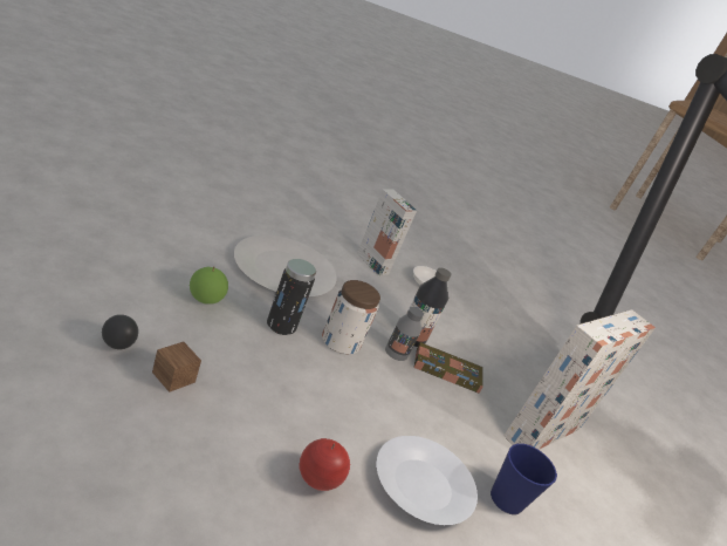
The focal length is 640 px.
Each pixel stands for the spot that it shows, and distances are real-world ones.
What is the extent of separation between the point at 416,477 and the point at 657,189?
2.460ft

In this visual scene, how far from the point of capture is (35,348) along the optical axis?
0.971 m

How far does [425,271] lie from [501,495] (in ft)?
2.242

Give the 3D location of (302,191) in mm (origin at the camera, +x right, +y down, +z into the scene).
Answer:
(-169, -224, 1769)

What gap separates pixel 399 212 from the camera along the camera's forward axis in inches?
57.10

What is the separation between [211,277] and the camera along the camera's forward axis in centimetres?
117.4

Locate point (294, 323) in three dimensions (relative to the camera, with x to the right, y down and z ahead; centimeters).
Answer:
(-13.0, 9.7, 119.8)

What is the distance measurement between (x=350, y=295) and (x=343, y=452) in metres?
0.328

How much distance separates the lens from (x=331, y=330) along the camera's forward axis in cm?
120.7

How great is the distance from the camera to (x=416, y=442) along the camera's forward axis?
1.068m

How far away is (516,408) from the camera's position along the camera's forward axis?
1.275 m

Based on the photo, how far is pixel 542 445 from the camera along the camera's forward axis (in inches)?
46.81

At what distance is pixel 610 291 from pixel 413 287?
0.439 m

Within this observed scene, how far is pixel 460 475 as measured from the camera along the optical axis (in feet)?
3.423

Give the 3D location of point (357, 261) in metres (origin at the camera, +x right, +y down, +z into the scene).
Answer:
(-0.014, -0.026, 1.547)

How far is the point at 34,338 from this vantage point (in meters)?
0.988
